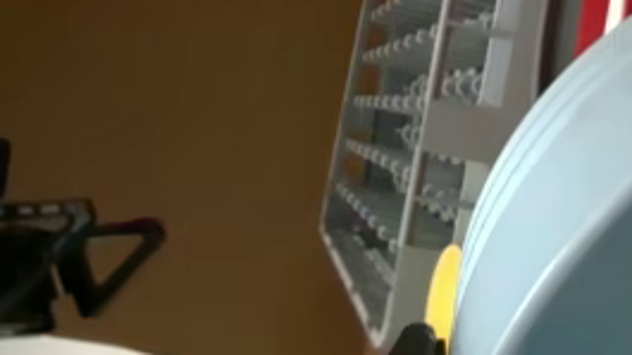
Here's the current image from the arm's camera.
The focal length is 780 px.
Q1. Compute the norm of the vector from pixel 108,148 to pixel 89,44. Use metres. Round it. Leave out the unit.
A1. 0.14

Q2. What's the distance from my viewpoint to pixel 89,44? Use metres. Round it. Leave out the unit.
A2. 1.09

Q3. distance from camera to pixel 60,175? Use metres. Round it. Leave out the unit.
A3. 1.10

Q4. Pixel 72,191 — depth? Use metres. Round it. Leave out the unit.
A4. 1.10

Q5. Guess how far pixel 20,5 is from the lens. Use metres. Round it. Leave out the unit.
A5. 1.08

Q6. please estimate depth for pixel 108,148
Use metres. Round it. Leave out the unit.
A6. 1.10

